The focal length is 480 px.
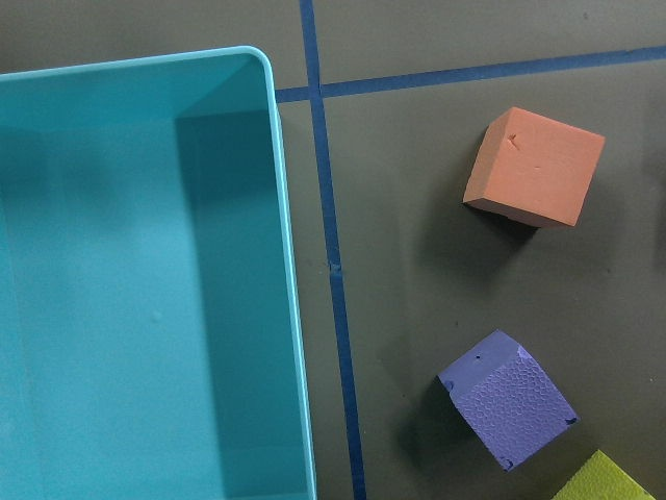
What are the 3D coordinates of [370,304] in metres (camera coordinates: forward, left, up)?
(0.376, -0.029, -0.040)

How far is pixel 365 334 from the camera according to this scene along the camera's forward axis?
0.377m

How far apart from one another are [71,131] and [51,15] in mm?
90

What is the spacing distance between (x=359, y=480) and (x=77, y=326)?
0.832 feet

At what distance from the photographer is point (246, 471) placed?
1.262 ft

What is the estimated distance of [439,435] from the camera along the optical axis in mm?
381

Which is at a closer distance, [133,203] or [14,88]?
[14,88]

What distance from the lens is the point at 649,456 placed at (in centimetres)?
37.8

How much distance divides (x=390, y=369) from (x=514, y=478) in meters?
0.132

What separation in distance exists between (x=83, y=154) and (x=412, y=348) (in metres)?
0.294

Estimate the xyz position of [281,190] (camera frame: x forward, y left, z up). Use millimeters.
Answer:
(270, 29, 35)

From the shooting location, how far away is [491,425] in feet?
1.055

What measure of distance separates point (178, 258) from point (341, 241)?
0.127 meters

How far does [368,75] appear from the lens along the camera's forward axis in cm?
36.5

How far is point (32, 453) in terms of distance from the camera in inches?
15.11

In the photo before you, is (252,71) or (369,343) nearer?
(252,71)

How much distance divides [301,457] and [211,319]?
0.131 meters

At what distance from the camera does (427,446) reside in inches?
15.03

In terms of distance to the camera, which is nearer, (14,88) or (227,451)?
(14,88)

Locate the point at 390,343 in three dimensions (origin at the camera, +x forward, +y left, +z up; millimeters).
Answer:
(377, -45, -70)

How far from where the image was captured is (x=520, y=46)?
1.184 ft
